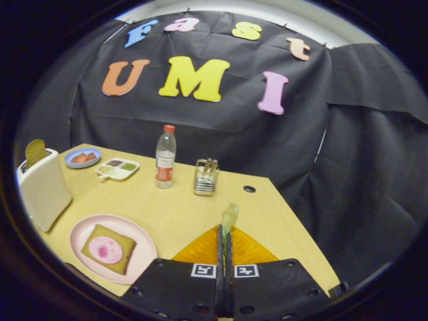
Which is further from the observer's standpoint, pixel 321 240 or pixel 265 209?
pixel 321 240

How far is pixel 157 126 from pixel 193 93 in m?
0.29

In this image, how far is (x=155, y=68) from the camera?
62.6 cm

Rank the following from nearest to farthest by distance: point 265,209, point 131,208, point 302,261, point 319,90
point 302,261 → point 131,208 → point 265,209 → point 319,90

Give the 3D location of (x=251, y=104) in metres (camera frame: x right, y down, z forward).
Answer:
(0.202, -0.365, 0.728)

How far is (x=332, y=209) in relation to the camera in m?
0.55

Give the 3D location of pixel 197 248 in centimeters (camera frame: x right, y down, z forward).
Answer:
(-1.6, 8.0, 9.3)

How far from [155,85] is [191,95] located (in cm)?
23.9

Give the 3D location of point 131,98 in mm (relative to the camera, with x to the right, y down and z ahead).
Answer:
(-504, -419, 667)

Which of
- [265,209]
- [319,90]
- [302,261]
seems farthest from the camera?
[319,90]

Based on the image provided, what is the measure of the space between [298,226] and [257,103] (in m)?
0.72

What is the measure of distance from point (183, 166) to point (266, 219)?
45.2 centimetres

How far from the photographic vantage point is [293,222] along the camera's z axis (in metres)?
0.39

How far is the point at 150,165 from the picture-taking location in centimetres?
60.5

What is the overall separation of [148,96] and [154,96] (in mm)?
37

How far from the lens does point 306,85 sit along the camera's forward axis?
0.66 m

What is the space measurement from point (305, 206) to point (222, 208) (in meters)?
0.69

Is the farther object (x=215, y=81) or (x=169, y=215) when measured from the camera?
(x=215, y=81)

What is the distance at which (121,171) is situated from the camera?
18.42 inches

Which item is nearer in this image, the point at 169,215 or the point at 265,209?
the point at 169,215

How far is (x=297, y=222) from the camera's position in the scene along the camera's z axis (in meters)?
0.39

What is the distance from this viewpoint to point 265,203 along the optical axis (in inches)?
19.01

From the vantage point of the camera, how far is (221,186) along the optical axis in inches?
21.97
